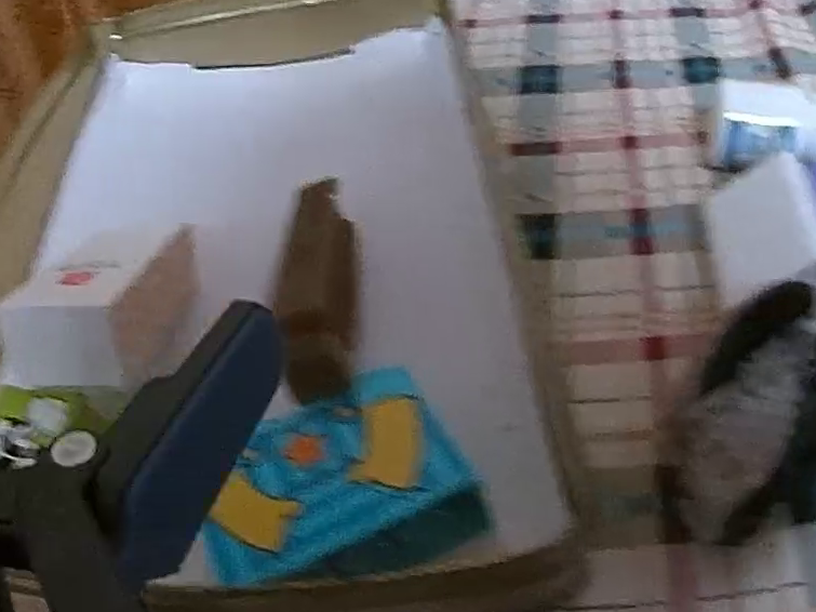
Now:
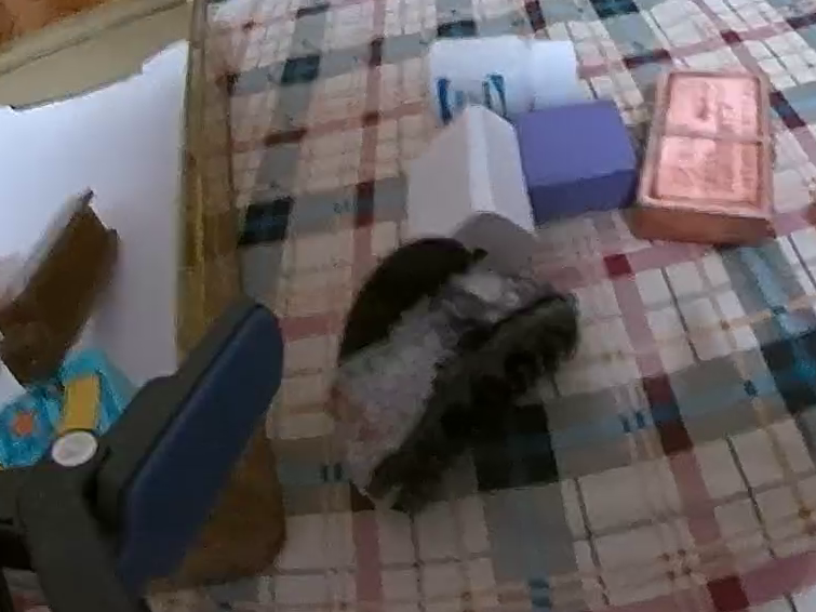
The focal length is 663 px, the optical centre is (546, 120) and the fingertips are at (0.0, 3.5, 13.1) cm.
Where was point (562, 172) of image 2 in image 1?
out of view
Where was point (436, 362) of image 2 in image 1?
[795, 401]
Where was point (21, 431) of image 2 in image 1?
[301, 459]
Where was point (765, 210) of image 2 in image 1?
out of view
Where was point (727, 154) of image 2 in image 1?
out of view
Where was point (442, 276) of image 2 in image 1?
[791, 318]
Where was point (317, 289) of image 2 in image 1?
[603, 314]
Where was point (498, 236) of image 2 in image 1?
out of view
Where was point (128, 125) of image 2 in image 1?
[348, 109]
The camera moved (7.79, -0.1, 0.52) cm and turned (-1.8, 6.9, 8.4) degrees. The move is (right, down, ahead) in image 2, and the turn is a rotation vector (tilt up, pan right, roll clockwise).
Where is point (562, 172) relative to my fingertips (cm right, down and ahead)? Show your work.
Match in image 1: out of view, so can't triangulate
Depth by eye: about 21.1 cm
Right of the camera = (x - centre x) * depth / focal length = (562 - 546) * 21.1 / 663 = 0.5 cm
Down from the camera = (y - centre y) * depth / focal length = (172 - 120) * 21.1 / 663 = 1.7 cm
From the fingertips = (right, down, depth) - fingertips = (0.5, 1.7, 21.1) - (0.0, 3.5, 13.1) = (0.5, -1.8, 8.0) cm
Between the fingers? no
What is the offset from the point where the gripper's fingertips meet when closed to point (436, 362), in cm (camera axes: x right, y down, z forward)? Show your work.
Match in image 1: (795, 401)
Lens distortion: too large to triangulate
Depth by eye: about 14.8 cm
Right of the camera: about -2.6 cm
Down from the camera: about 5.7 cm
From the fingertips = (right, down, depth) - fingertips = (-2.6, 5.7, 14.8) - (0.0, 3.5, 13.1) = (-2.6, 2.2, 1.7) cm
Between the fingers? no
